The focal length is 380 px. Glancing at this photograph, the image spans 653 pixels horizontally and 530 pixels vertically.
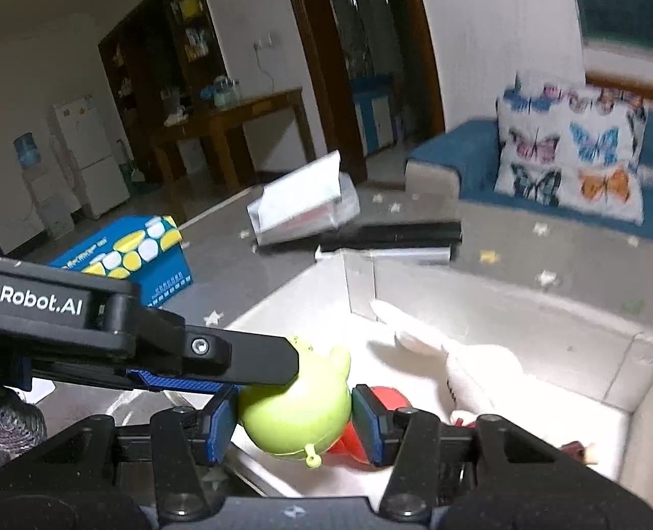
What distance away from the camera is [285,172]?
2888 mm

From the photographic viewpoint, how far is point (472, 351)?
0.744ft

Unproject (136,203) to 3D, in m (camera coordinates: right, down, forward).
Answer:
(-2.082, -0.721, 3.800)

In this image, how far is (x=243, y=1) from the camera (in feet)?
7.247

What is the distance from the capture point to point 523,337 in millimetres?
244

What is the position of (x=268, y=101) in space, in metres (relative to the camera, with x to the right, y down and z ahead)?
(-0.348, -1.040, 2.233)

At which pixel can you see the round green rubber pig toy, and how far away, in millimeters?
(294, 420), 121 millimeters

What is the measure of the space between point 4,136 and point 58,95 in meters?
0.809

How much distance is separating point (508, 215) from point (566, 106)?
115.9 centimetres

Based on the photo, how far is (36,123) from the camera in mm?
3223

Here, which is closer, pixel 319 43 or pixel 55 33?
pixel 319 43

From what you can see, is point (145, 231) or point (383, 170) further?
point (383, 170)

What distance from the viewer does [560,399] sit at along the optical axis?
0.745 feet

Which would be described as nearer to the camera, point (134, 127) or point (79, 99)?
point (79, 99)

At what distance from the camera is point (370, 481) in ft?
0.683

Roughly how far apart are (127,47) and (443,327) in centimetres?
448.6

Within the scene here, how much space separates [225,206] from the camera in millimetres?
726

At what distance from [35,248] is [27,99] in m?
1.833
